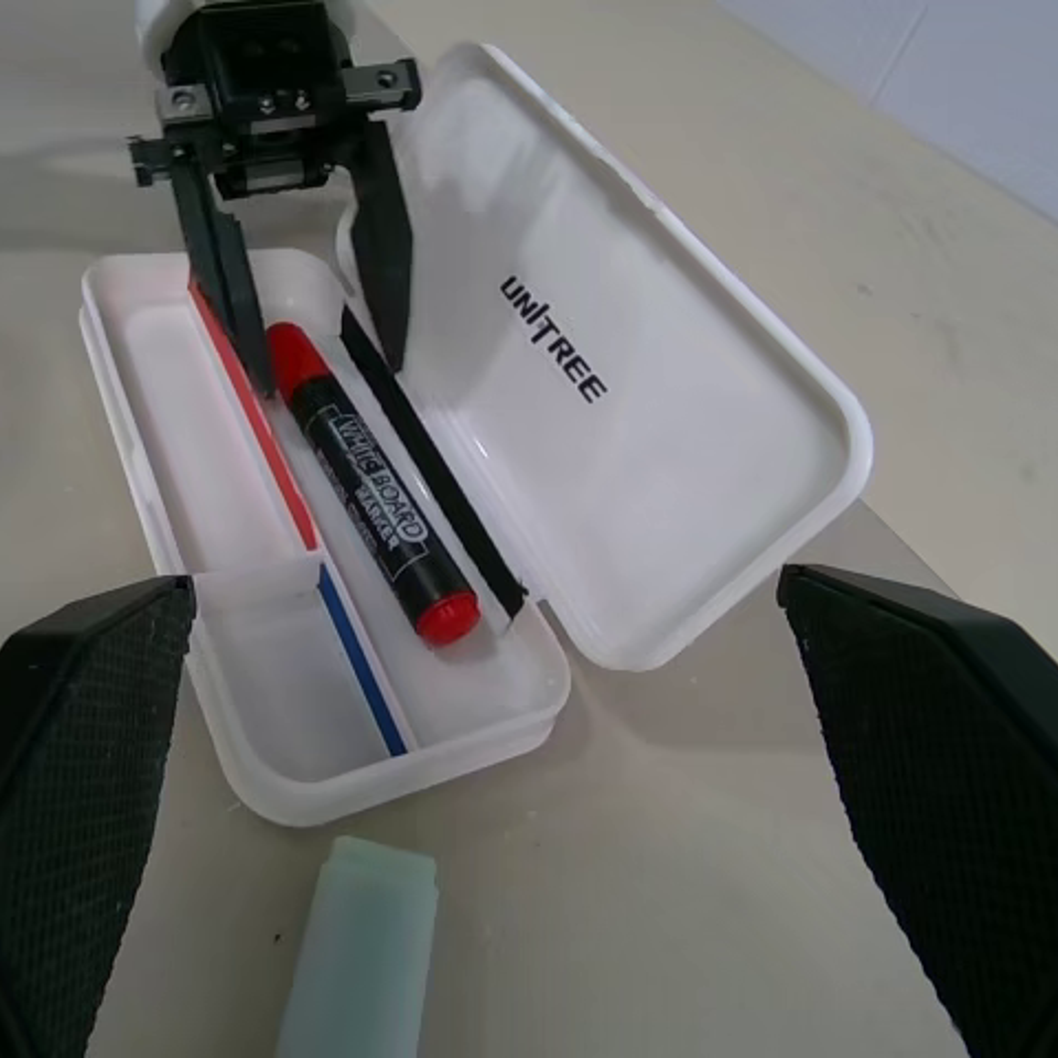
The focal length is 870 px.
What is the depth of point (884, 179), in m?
0.543
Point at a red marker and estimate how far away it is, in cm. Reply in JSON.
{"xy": [406, 549], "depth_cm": 23.9}
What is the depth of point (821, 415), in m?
0.195
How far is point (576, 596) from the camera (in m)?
0.250
